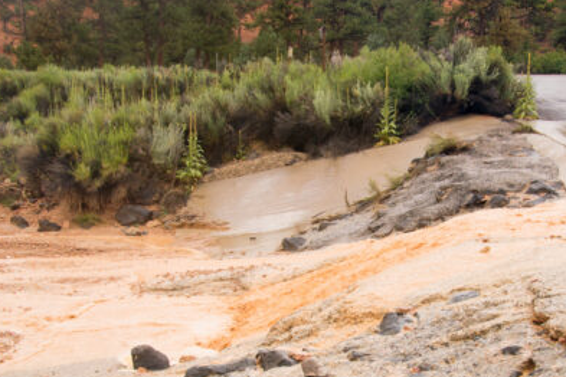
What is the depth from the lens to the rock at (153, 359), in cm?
476.2
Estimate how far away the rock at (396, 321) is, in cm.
449.2
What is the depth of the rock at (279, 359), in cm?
416.4
